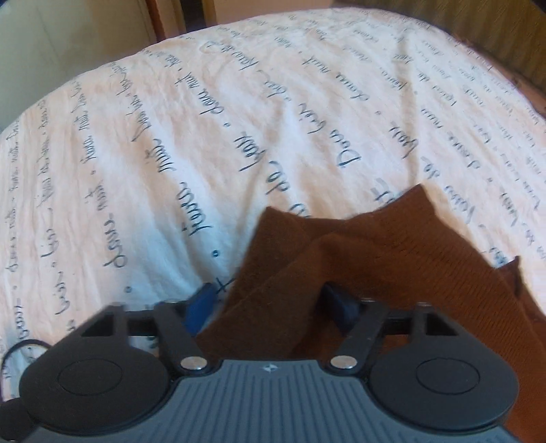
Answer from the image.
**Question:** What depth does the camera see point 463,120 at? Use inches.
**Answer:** 8.5

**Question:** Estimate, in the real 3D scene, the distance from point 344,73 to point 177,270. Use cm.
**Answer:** 25.1

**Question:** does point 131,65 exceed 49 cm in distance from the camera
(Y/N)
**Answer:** N

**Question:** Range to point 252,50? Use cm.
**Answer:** 25.2

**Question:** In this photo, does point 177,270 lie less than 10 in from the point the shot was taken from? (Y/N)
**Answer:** Y

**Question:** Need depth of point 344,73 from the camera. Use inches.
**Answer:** 9.1

